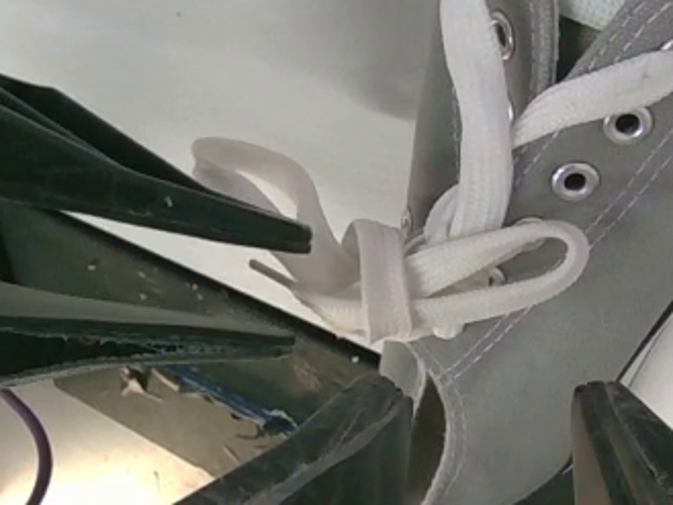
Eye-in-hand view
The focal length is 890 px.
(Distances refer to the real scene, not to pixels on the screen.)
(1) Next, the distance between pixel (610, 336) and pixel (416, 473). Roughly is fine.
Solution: 72 mm
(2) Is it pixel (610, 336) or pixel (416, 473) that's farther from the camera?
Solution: pixel (416, 473)
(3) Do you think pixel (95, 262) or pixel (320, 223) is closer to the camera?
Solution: pixel (320, 223)
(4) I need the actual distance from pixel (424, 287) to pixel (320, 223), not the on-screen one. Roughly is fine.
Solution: 34 mm
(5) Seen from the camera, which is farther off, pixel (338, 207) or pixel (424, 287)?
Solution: pixel (338, 207)
